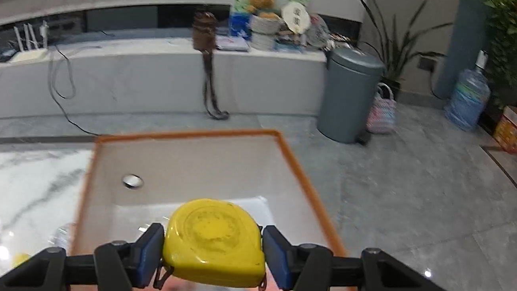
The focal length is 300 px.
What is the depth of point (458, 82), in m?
1.523
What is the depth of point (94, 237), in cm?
27.4
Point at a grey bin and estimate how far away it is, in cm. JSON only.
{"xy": [354, 73], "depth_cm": 110.4}
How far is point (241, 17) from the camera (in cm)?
138.9
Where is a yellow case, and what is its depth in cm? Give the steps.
Position in the image: (213, 240)
Endpoints: (165, 235), (261, 249)
Apparent size = sqrt((261 - 165)**2 + (249 - 235)**2) = 97 px
Physical size ~ 4.4 cm
Distance = focal length * physical size / apparent size = 300 * 4.4 / 97 = 13.6 cm
